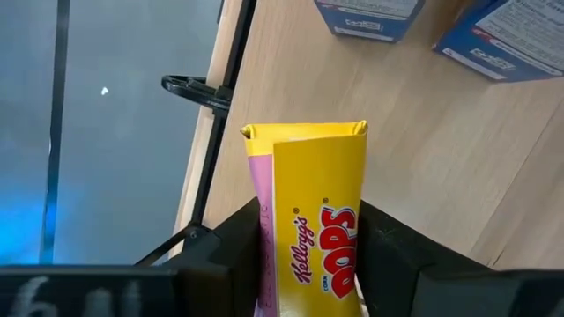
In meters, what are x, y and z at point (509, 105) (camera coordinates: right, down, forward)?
(0.130, -0.032, 0.163)

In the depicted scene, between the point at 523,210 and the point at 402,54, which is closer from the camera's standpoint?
the point at 402,54

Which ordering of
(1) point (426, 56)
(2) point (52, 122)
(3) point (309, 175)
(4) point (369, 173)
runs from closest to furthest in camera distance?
1. (3) point (309, 175)
2. (1) point (426, 56)
3. (4) point (369, 173)
4. (2) point (52, 122)

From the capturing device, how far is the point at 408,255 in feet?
0.21

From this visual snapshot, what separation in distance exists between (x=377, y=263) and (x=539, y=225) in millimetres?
215

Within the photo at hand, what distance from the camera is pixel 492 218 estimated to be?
7.05 inches

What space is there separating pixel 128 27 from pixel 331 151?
1.33m

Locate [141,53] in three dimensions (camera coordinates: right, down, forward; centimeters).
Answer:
(-56.7, -43.0, 112.9)

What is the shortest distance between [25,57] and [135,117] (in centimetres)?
62.6

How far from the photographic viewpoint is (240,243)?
0.222ft

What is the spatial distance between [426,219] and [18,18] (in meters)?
1.78

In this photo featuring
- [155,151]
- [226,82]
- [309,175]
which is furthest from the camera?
[155,151]

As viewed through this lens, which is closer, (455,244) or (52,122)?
(455,244)

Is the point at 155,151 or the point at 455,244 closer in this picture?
the point at 455,244

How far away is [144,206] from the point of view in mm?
1281

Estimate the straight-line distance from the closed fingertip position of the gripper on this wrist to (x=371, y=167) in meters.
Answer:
0.10

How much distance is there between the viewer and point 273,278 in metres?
0.08

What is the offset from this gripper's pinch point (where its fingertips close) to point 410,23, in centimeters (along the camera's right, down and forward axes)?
(5.1, -8.6, 2.7)

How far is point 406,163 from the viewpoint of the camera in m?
0.18

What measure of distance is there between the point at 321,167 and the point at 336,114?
4.97 inches

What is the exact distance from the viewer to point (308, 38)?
0.18 metres

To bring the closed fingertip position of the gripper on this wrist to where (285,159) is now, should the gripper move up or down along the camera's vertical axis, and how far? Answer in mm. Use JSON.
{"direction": "up", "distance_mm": 19}

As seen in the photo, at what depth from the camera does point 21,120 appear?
1388 millimetres

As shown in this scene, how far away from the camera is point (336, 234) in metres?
0.07

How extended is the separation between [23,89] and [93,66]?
17.51 inches

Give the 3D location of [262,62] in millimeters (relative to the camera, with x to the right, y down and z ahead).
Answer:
(-15, -68, 197)

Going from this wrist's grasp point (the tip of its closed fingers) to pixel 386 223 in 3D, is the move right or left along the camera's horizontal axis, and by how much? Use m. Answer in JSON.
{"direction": "right", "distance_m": 0.019}
